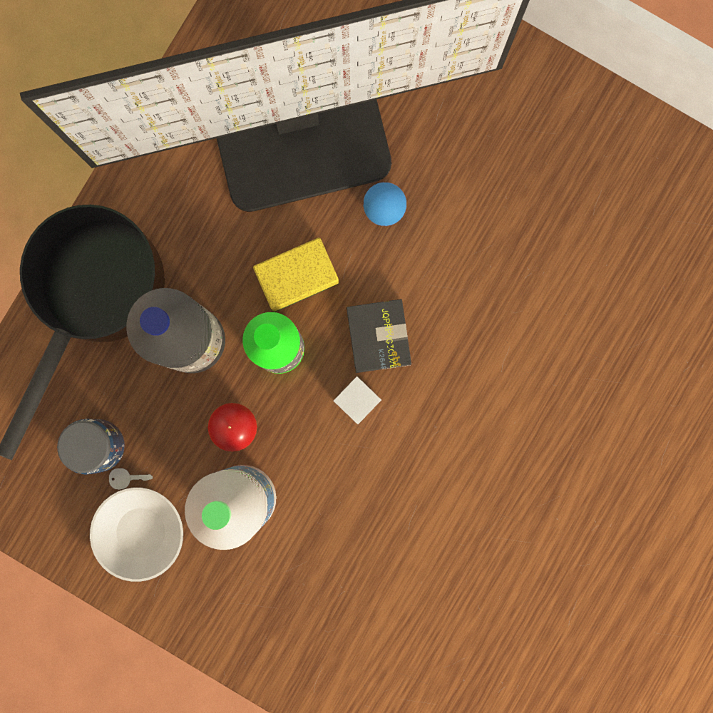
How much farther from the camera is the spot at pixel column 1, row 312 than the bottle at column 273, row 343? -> The spot at pixel column 1, row 312 is 1.14 metres farther back.
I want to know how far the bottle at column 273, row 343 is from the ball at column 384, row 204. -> Roughly 0.28 metres.
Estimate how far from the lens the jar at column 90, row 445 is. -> The jar at column 90, row 445 sits about 1.54 metres away.
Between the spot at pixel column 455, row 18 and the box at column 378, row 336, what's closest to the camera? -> The spot at pixel column 455, row 18 is closest.
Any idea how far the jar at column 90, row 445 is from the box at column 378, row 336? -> They're about 0.39 metres apart.
